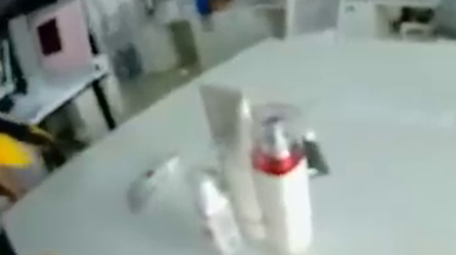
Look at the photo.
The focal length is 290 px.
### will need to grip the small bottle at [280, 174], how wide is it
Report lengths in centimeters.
4.8

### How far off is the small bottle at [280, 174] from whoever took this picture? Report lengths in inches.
9.4

